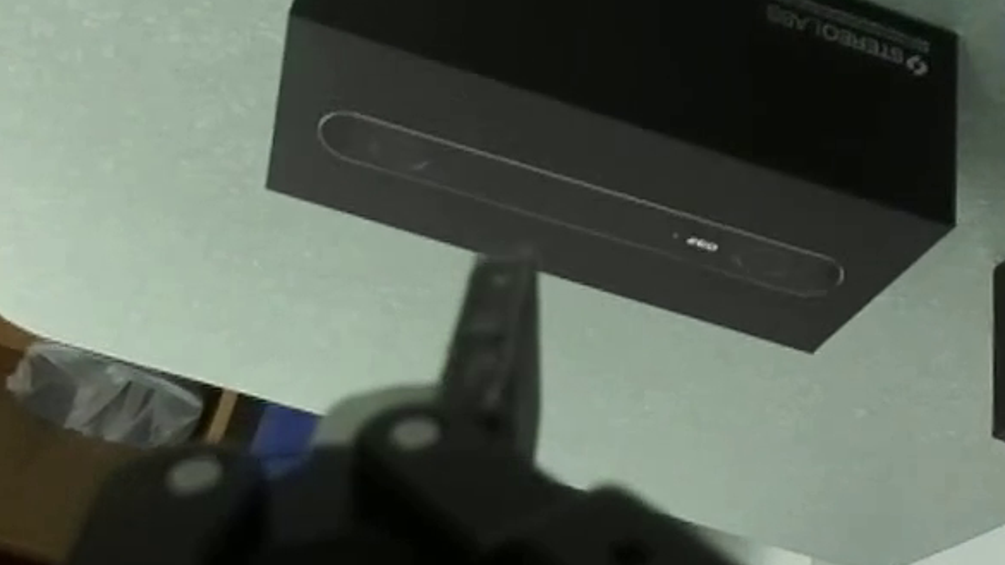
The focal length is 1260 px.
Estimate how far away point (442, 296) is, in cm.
64.8
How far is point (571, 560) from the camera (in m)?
0.091
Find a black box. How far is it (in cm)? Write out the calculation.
Position in the image: (588, 97)
Endpoints: (294, 0), (950, 226)
Apparent size = √((950 − 294)² + (226 − 0)²) = 694 px
Actual size ≈ 20.1 cm
Distance = focal length × actual size ÷ apparent size = 1260 × 20.1 ÷ 694 = 36.5 cm
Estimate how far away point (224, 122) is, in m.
0.541
